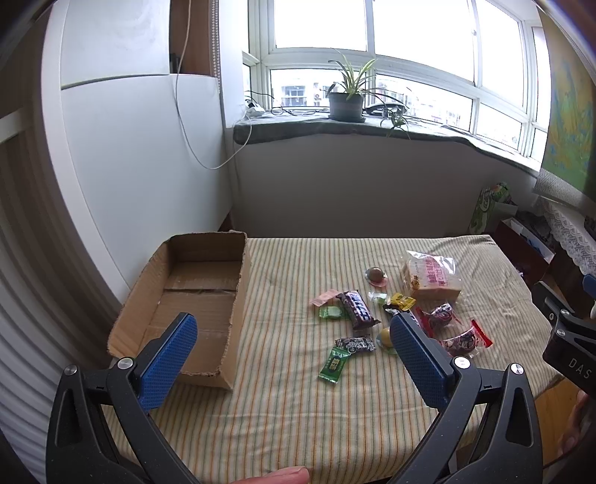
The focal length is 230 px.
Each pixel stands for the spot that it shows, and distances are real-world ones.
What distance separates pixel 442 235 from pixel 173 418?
3.755 feet

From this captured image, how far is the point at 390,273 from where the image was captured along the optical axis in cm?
38.8

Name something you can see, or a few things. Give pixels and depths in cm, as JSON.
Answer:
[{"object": "green candy", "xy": [331, 312], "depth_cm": 32.2}]

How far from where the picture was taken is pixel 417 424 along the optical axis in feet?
0.581

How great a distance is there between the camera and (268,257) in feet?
1.415

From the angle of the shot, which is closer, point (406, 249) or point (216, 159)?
point (406, 249)

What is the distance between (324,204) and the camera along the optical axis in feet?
2.824

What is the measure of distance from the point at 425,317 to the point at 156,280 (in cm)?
43.4

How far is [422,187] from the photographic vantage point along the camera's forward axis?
78.3 centimetres

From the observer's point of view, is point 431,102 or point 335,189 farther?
point 431,102

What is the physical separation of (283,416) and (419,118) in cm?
174.9

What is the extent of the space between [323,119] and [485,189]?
769mm

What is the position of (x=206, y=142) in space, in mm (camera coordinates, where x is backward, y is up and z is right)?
(-601, 318, -264)

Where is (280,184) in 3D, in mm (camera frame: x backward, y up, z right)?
(-829, 237, -49)

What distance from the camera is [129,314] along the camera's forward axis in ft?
0.856

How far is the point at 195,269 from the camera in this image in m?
0.400

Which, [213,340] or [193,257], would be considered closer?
[213,340]

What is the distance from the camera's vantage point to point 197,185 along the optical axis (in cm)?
58.6
